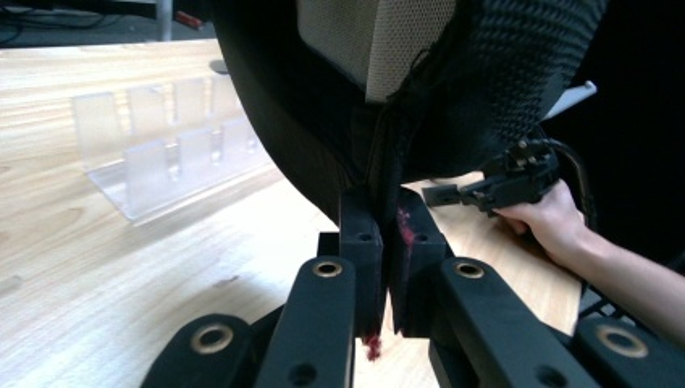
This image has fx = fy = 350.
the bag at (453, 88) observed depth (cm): 7.4
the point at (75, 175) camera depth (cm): 27.4
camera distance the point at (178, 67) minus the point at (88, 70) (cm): 6.8
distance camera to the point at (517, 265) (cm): 37.7
